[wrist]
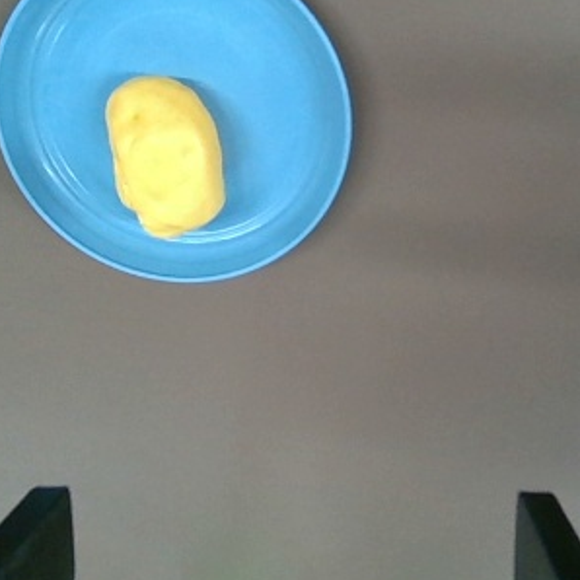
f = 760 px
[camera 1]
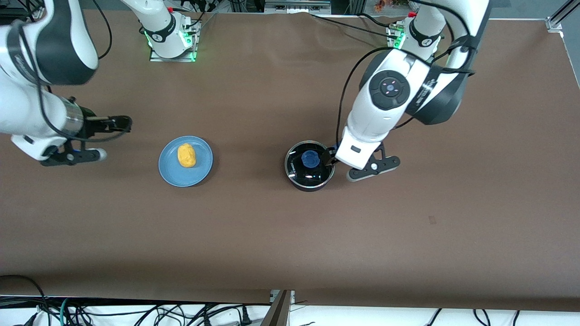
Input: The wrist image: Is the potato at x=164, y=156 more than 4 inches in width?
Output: No
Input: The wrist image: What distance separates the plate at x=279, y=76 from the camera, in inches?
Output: 16.6
